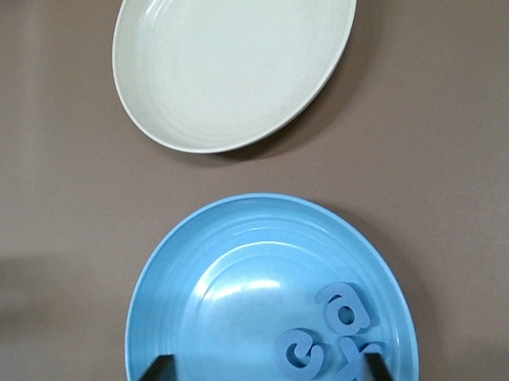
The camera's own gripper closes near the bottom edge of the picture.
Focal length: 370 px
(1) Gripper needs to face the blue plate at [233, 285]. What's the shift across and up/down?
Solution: 3.3 cm left, 0.6 cm up
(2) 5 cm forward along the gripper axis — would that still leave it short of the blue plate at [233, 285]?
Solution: Yes
